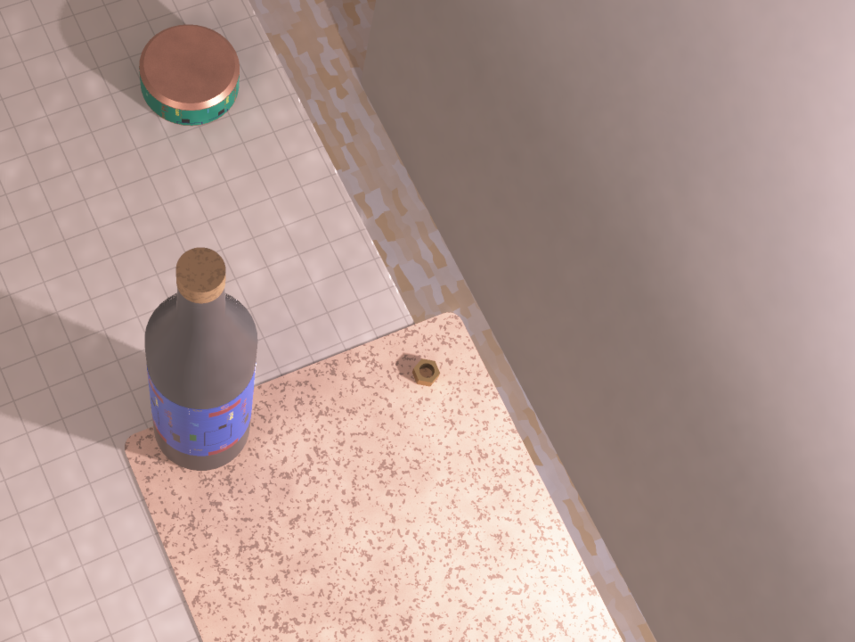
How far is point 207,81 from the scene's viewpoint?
48.66 inches

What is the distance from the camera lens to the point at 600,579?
2.04 metres

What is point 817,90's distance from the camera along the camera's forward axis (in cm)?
119.6

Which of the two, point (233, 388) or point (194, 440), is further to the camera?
point (194, 440)

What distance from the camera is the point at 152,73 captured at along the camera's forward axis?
1.23m

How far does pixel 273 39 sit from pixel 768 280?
1148 millimetres

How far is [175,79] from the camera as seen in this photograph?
1232 millimetres

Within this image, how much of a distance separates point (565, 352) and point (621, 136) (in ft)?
1.46

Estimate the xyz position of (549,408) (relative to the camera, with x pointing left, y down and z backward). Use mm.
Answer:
(-173, 124, -2054)

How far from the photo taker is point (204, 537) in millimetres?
1122

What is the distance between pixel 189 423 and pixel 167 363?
0.09 meters

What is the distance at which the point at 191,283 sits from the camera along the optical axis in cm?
87.6

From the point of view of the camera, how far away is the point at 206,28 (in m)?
1.25

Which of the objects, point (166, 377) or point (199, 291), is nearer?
point (199, 291)

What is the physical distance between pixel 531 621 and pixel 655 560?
2.650 feet

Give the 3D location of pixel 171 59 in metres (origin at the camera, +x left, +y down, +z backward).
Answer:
(0.218, -0.223, -1.239)

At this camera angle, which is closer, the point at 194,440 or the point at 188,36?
the point at 194,440
